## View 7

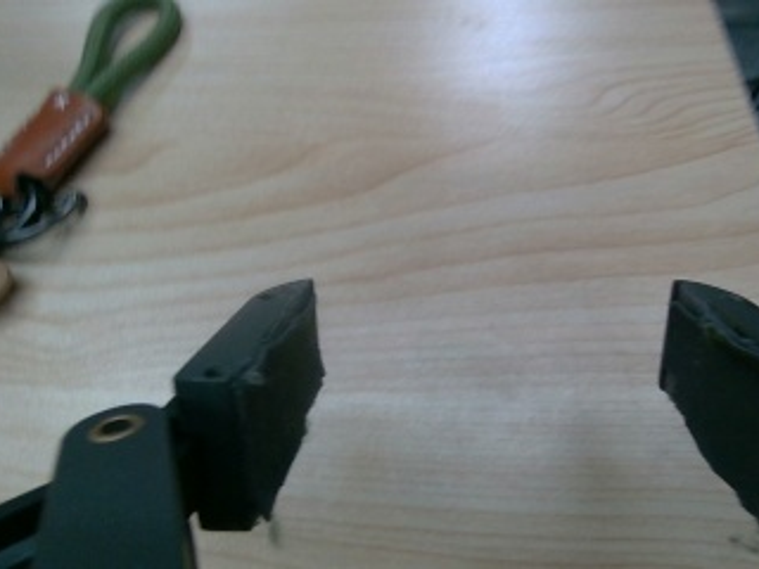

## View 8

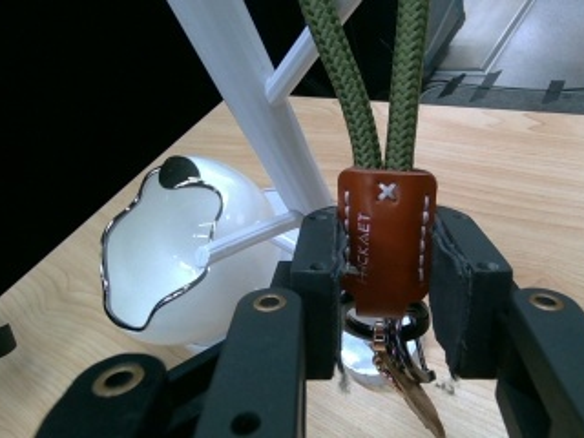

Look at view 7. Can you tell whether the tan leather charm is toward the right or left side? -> Left
